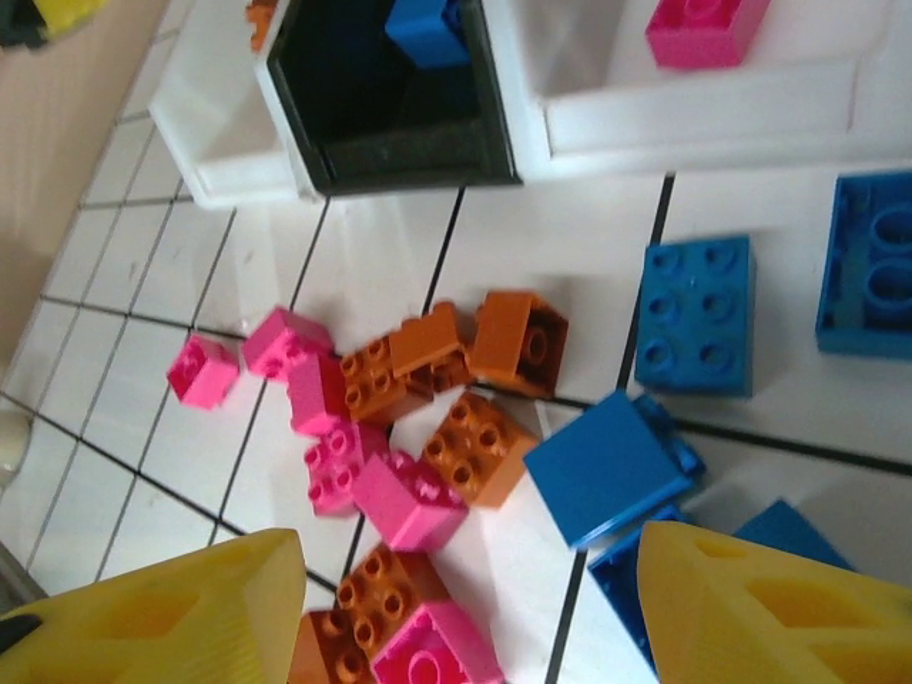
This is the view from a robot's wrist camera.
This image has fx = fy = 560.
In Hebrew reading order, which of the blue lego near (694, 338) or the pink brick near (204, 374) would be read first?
the blue lego

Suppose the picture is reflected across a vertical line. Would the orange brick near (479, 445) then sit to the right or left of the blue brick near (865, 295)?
right

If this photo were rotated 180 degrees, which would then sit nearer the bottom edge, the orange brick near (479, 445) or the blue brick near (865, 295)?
the blue brick

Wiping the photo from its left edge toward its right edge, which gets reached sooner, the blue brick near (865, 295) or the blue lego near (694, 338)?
the blue lego

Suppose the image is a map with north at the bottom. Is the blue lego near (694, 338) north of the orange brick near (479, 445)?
no

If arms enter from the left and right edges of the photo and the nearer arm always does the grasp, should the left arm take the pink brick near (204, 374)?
yes

